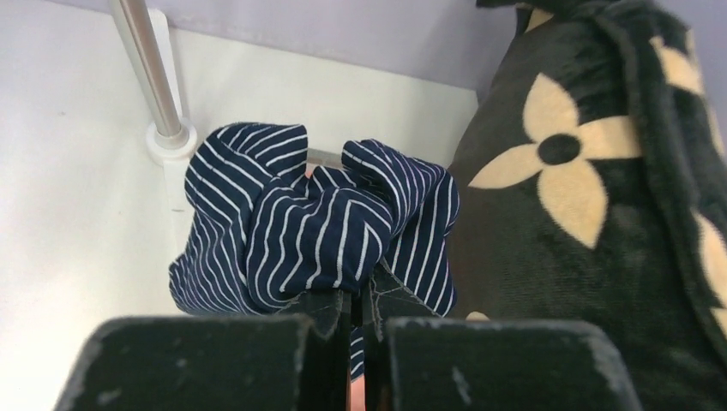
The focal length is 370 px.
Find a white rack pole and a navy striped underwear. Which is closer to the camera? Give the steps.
White rack pole: at (153, 89), depth ≈ 32.6 cm
Navy striped underwear: at (294, 233), depth ≈ 12.0 cm
Compare the depths: 12.0 < 32.6
Closer: navy striped underwear
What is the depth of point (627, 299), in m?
0.248
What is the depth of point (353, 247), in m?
0.110
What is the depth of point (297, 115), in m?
0.513
